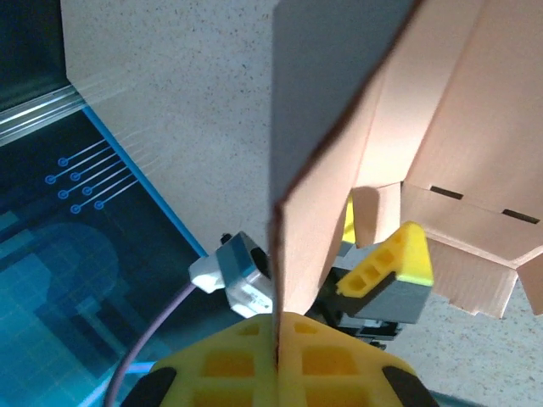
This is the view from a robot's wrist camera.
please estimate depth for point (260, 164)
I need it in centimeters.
37.2
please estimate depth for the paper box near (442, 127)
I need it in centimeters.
18.9
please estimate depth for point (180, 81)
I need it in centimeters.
38.2
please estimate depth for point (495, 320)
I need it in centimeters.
27.8
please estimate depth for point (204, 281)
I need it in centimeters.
21.6
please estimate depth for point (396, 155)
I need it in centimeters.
20.6
